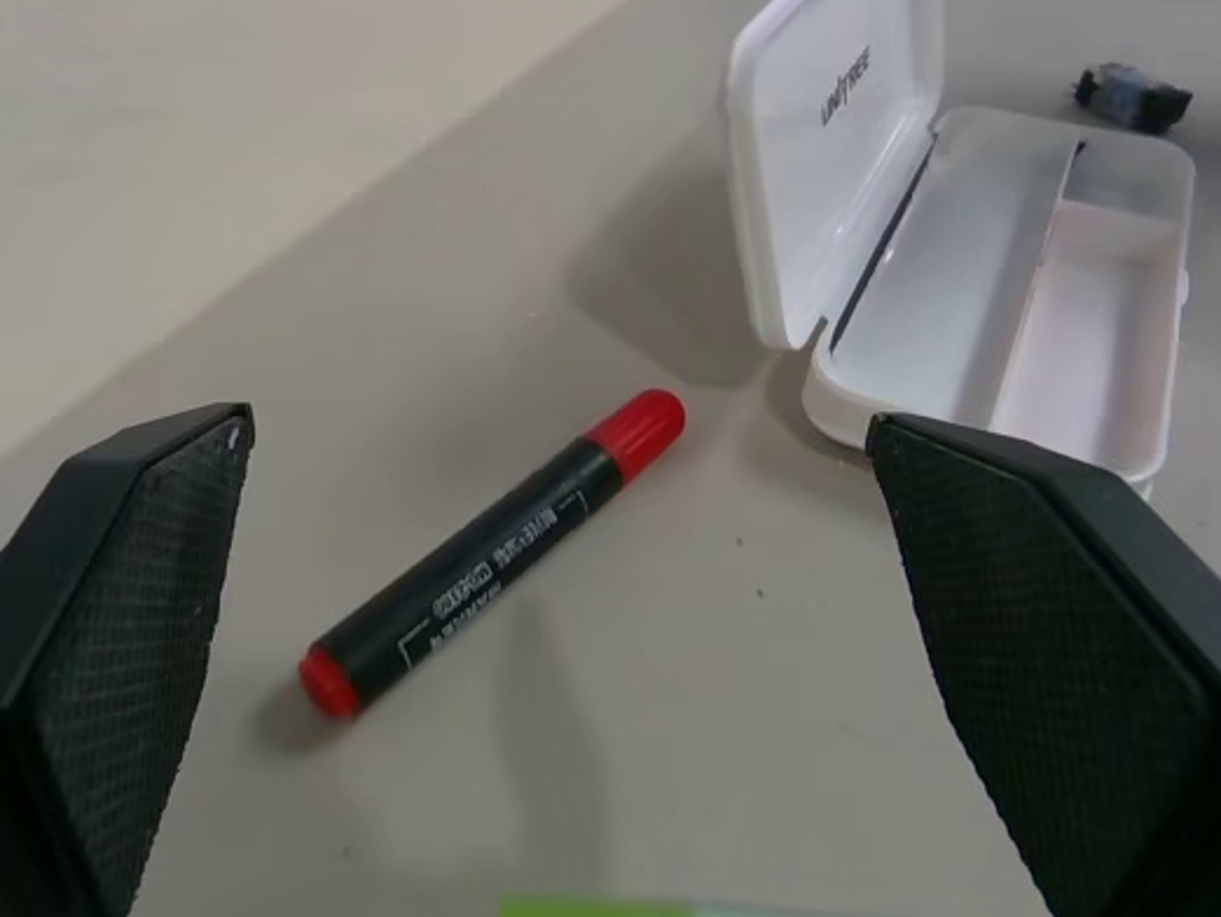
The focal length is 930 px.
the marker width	1.6 cm
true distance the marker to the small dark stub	32.3 cm
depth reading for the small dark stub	35.3 cm
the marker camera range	20.7 cm
